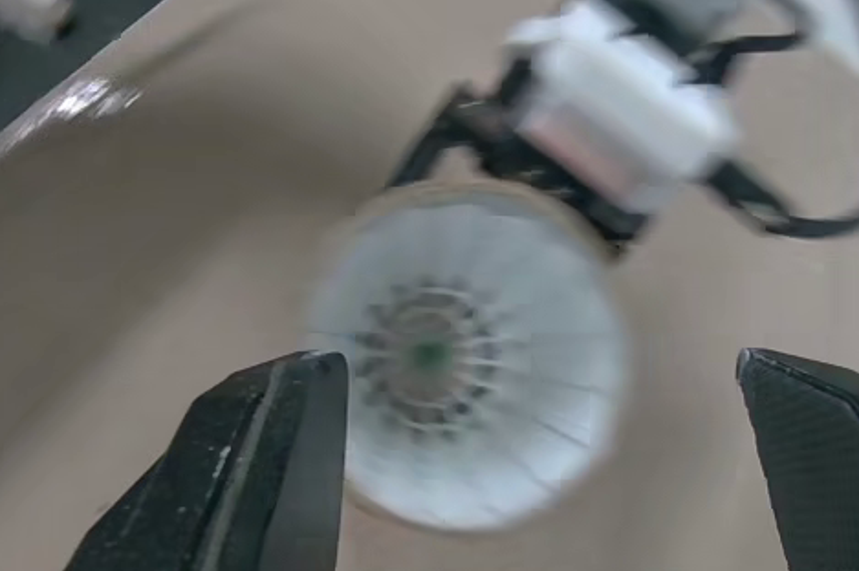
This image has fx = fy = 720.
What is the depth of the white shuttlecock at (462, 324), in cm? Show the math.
Physical span ≈ 7.1 cm
Edges: (427, 185), (514, 522)
Apparent span = √((514 - 427)² + (522 - 185)²) = 348 px
Depth = focal length × physical span / apparent span = 720 × 7.1 / 348 = 14.7 cm
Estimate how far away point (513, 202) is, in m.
0.145
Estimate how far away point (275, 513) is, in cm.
6.3
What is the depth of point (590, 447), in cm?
14.7
